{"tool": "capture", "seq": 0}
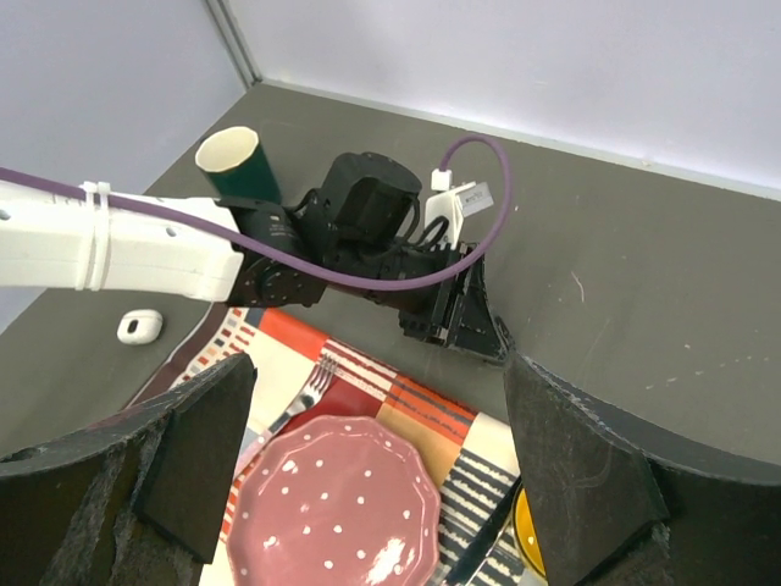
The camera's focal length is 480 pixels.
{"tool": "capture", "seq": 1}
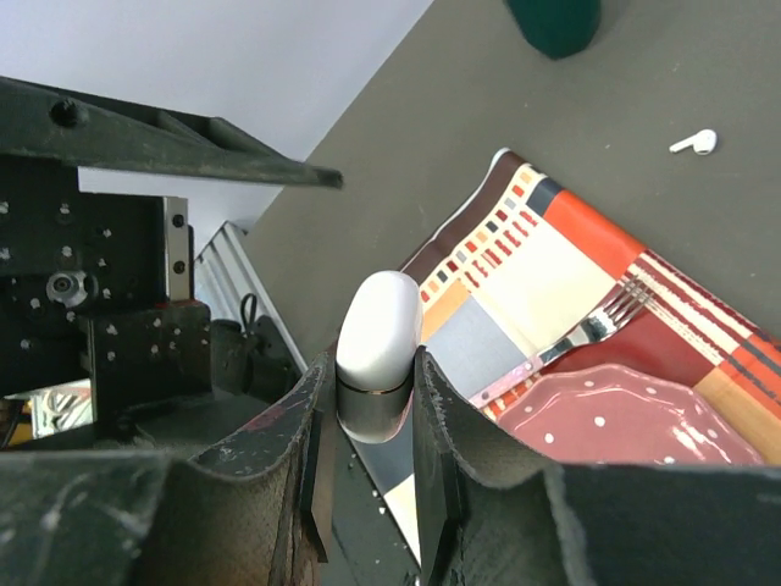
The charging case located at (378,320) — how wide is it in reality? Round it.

2 centimeters

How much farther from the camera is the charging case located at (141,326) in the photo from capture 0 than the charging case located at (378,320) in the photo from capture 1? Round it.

46 centimeters

